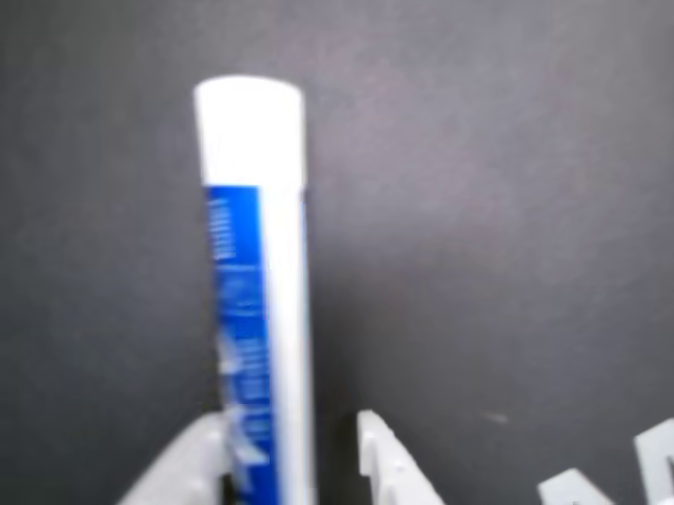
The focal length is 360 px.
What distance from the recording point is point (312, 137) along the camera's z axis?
0.07m

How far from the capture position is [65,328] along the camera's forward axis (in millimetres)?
88

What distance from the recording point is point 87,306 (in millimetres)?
86

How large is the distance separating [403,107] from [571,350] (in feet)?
0.20

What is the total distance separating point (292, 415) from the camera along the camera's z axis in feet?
0.25

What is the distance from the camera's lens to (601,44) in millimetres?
68

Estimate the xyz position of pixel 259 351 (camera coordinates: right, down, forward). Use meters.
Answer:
(-0.015, 0.018, 0.071)

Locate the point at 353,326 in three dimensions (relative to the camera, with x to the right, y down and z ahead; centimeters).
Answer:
(0.4, 1.5, 8.0)

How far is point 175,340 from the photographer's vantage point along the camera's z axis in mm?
86

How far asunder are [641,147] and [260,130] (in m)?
0.07

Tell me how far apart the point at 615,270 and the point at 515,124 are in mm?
35

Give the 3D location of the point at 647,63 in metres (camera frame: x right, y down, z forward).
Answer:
(0.059, -0.037, 0.068)

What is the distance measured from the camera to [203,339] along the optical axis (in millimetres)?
86

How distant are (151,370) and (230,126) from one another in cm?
6.1

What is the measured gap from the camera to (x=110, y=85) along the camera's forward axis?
3.03 inches

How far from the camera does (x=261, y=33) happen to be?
0.240 feet

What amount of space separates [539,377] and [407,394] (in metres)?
0.03

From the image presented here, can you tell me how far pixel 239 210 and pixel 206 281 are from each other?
2.4 centimetres
